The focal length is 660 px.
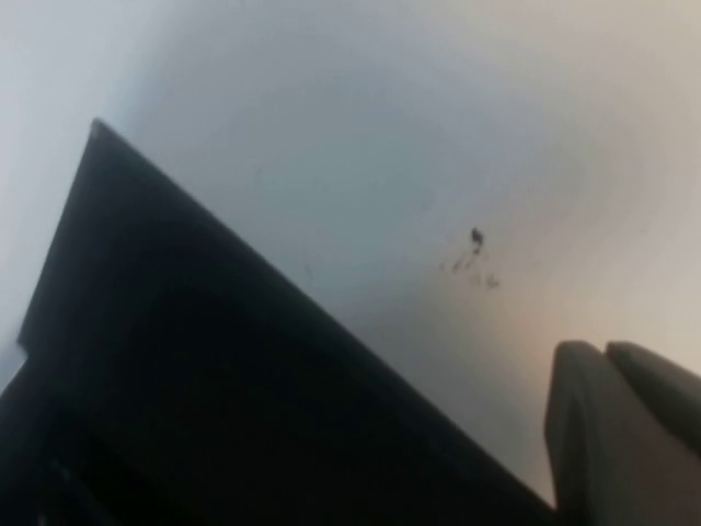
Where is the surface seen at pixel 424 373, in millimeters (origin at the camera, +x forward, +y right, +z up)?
(189, 22, -27)

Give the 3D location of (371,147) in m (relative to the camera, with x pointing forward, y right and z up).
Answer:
(0.196, 0.007, 0.038)

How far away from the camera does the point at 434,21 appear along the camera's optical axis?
0.19 metres

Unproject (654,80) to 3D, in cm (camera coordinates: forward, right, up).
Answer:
(17.5, 8.0, 5.1)

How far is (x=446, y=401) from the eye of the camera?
0.19 metres

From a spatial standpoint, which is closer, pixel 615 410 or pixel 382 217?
pixel 615 410

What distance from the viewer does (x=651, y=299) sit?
0.576 ft

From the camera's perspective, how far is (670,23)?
173 millimetres

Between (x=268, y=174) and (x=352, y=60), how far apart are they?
4.2cm

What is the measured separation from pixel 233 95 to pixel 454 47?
6.9cm

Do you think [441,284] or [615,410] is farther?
[441,284]

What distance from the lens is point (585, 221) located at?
0.588 feet

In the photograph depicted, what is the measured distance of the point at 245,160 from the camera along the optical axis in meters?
0.21

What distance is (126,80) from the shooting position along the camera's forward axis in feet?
0.72

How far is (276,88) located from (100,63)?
2.52 inches

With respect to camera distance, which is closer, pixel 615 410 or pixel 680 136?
pixel 615 410

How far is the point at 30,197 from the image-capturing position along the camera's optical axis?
0.23 m

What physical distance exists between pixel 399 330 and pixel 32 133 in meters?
0.14

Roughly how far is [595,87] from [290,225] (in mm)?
94

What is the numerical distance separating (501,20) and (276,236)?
0.09 m

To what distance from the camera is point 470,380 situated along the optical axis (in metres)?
0.18
